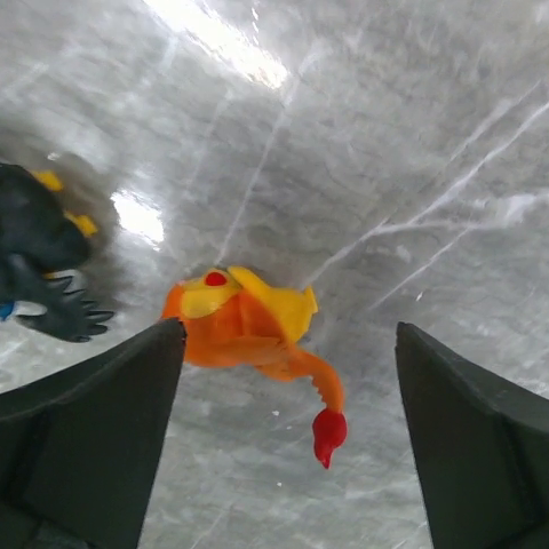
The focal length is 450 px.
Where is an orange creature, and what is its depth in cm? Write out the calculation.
Pixel: (245, 326)
Edges: (189, 280), (345, 398)
Span in pixels = √((345 - 189)² + (398 - 280)²) = 196 px
True span ≈ 7.5 cm
Depth = focal length × true span / span in pixels = 450 × 7.5 / 196 = 17.2 cm
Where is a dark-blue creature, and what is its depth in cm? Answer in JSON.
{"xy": [6, 246], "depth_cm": 14.7}
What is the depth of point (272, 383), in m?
0.214
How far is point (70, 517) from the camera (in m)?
0.079
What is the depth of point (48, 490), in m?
0.072
